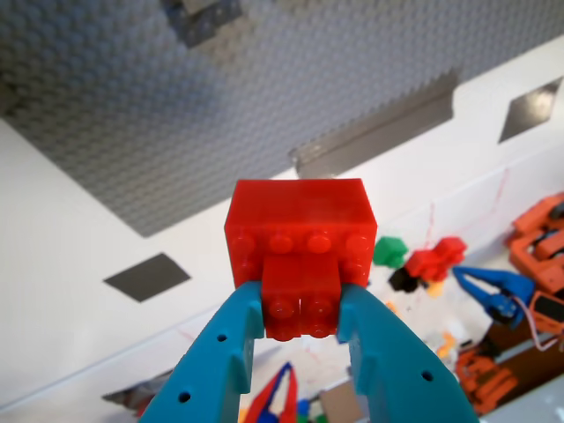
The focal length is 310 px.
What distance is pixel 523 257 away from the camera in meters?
0.41

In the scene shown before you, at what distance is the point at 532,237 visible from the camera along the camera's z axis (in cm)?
41.7

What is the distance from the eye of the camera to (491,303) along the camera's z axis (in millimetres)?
420

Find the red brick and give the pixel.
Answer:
(300,256)

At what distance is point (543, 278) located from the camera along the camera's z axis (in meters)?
0.39
